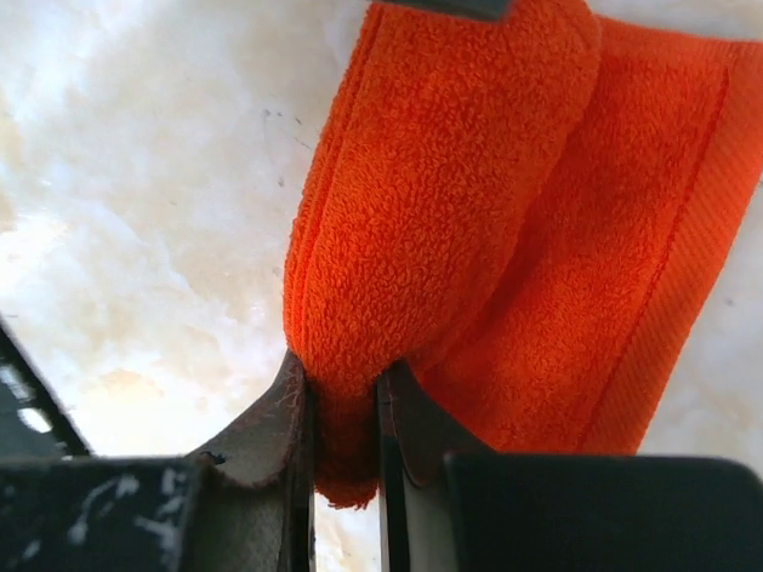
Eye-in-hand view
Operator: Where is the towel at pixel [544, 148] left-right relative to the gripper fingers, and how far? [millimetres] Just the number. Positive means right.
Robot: 41
